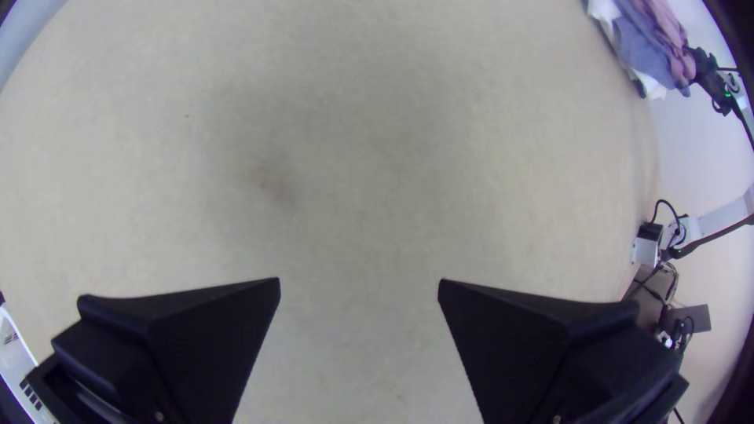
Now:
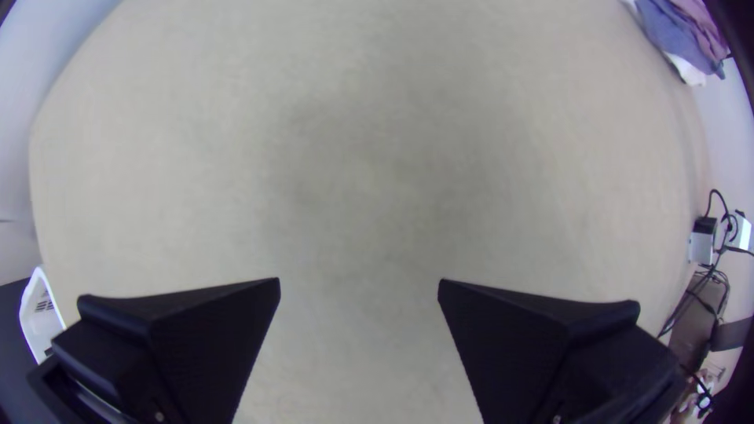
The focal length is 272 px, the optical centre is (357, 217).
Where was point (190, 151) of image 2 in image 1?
[146, 201]
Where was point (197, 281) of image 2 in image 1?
hidden
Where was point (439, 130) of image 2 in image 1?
[401, 179]
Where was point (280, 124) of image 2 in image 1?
[240, 175]
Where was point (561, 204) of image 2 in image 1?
[510, 236]
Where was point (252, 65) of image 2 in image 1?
[205, 103]
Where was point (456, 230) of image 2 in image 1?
[414, 271]
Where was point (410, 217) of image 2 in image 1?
[372, 264]
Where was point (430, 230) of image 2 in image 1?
[390, 273]
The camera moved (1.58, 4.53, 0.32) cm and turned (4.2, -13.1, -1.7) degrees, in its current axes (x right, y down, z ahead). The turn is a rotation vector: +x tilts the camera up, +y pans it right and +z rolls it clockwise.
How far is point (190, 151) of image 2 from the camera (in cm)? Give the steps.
In image 1: (146, 201)
Lens distortion: too large to triangulate
Depth by eye ≈ 16.5 cm
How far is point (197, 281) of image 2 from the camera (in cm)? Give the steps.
In image 1: hidden, so can't triangulate
Depth by eye ≈ 17.1 cm
